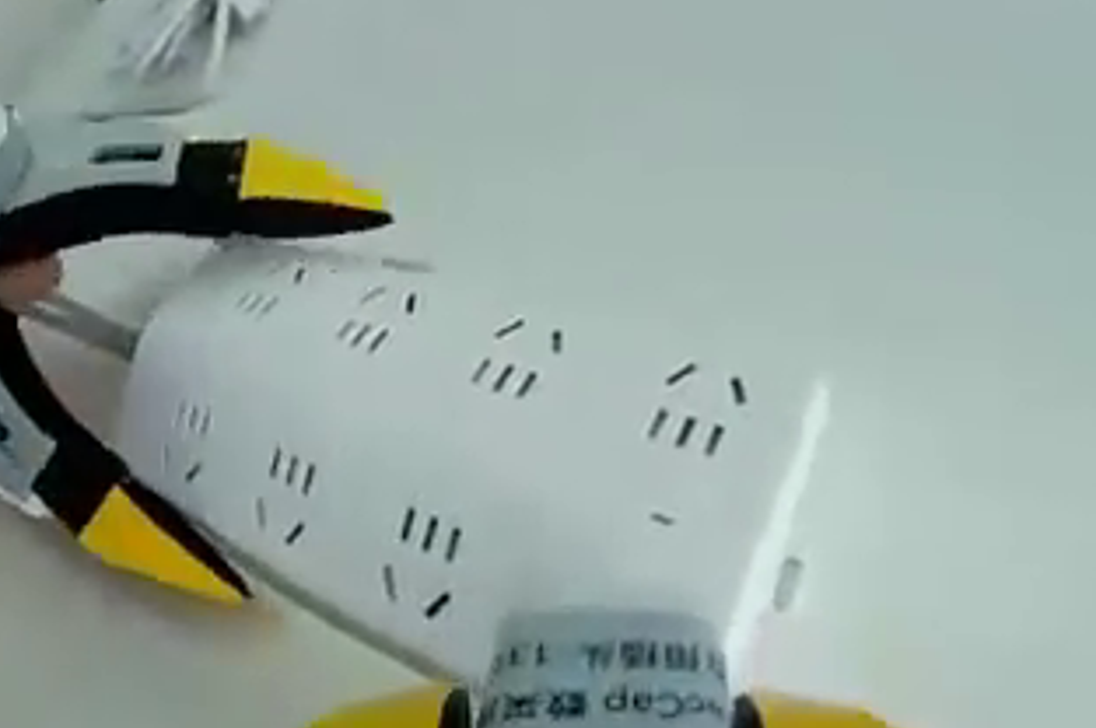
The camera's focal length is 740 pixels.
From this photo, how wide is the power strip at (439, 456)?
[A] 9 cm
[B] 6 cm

[A]

